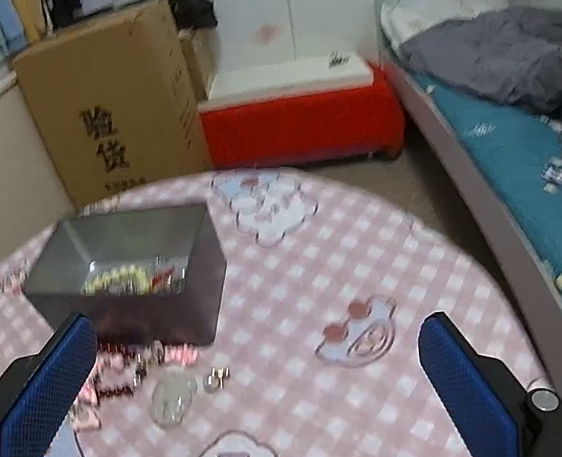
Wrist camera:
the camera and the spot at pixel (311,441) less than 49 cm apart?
yes
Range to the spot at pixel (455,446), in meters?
Estimated at 0.203 m.
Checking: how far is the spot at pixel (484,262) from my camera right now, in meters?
It's roughly 1.160 m from the lens.
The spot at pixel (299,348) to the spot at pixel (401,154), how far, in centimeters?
It's about 153.7 cm.
